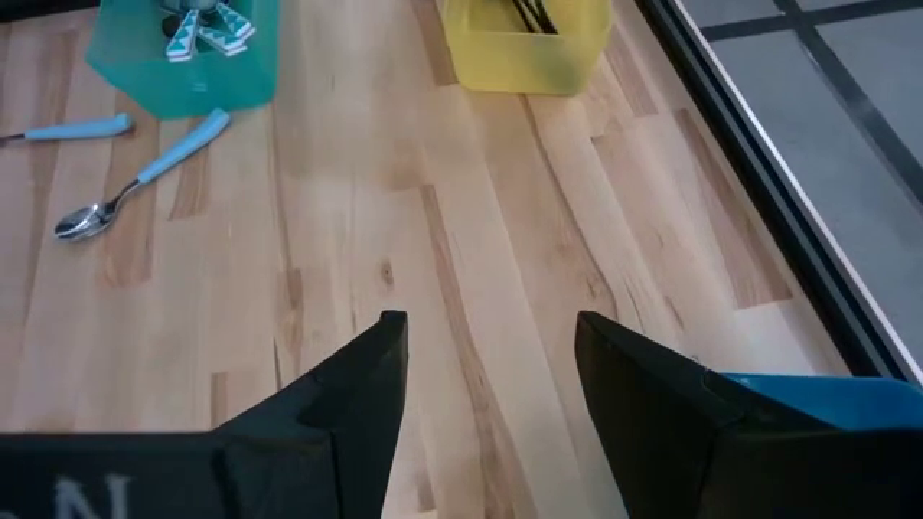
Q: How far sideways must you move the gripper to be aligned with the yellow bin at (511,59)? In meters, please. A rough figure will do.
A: That's 0.03 meters to the right.
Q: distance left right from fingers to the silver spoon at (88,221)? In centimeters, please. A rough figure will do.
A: For the silver spoon at (88,221): 29 centimeters to the left.
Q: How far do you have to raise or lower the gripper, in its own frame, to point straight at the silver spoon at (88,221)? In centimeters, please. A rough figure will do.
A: The gripper's vertical error to the silver spoon at (88,221), expressed in its own frame, is 4 centimeters down.
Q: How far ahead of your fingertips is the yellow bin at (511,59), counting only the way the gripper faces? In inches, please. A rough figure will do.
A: The yellow bin at (511,59) is 12 inches ahead.
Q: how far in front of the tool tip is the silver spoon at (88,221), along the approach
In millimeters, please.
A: 244 millimeters in the pointing direction.
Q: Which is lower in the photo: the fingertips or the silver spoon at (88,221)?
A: The fingertips are lower in the photo.
